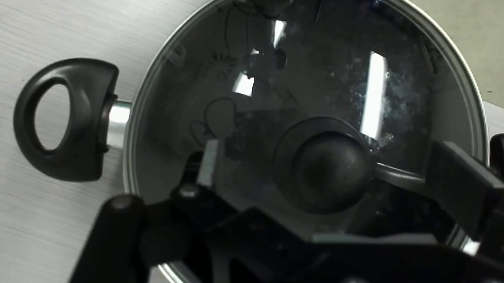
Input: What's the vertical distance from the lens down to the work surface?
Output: roughly 353 millimetres
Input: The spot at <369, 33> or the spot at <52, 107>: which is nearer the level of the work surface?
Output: the spot at <52, 107>
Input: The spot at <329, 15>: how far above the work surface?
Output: roughly 106 millimetres
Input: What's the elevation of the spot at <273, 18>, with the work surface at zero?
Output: roughly 105 millimetres
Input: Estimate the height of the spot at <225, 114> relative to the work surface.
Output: roughly 102 millimetres
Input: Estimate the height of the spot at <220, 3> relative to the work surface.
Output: roughly 108 millimetres
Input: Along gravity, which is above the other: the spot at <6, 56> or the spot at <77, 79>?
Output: the spot at <77, 79>
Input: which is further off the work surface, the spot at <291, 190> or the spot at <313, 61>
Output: the spot at <291, 190>
